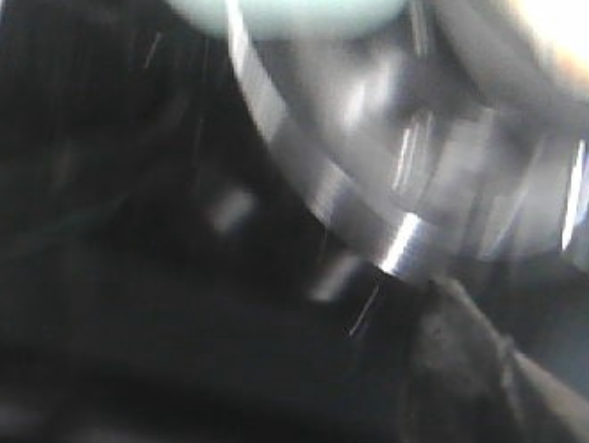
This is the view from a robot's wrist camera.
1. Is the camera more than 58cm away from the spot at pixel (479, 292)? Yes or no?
No.
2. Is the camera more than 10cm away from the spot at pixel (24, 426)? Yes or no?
Yes.
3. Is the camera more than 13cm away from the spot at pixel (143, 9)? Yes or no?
Yes.
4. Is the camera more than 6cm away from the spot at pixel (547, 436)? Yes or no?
Yes.
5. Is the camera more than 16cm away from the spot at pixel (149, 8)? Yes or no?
Yes.
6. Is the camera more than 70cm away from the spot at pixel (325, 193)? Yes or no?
No.
